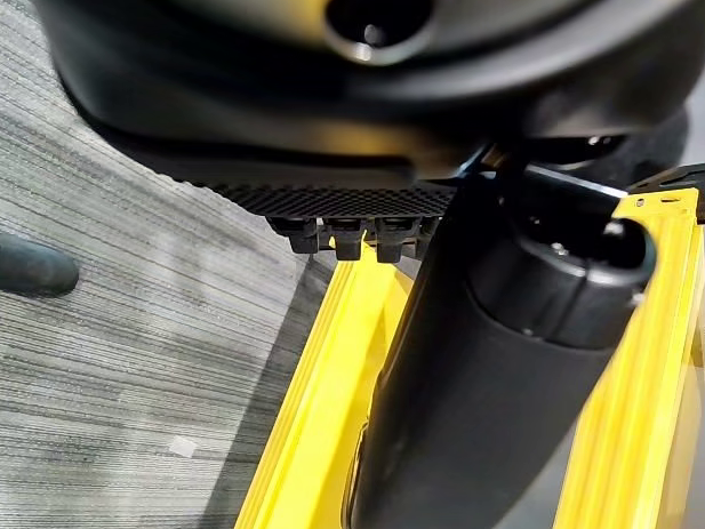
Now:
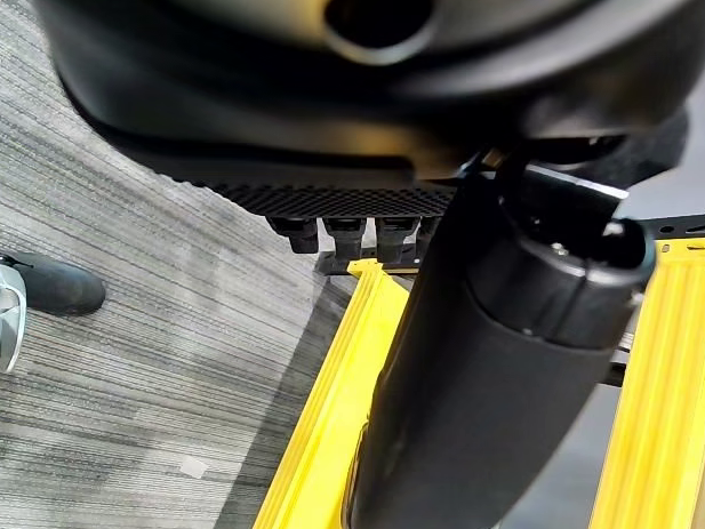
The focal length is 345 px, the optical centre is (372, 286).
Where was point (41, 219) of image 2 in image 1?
[5, 197]
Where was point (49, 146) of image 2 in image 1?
[8, 119]
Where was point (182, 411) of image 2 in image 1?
[167, 392]
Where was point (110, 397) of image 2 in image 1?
[91, 379]
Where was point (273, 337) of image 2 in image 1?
[257, 315]
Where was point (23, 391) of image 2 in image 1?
[0, 375]
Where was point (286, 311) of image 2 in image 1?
[268, 288]
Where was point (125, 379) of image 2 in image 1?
[106, 361]
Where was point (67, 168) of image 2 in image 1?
[30, 142]
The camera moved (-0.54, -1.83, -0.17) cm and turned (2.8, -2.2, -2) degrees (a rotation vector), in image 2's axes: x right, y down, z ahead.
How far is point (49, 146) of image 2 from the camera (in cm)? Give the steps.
In image 1: (8, 119)
Lens distortion: too large to triangulate
Depth by eye ≈ 45.7 cm
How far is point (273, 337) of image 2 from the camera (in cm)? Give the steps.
In image 1: (257, 315)
Lens distortion: small
With the camera's turn undone = (257, 315) rotated by (-2.8, 2.2, 2) degrees = (270, 328)
Disparity in y = 328 − 337 = -9 px, too small to triangulate
Depth by eye ≈ 68.5 cm
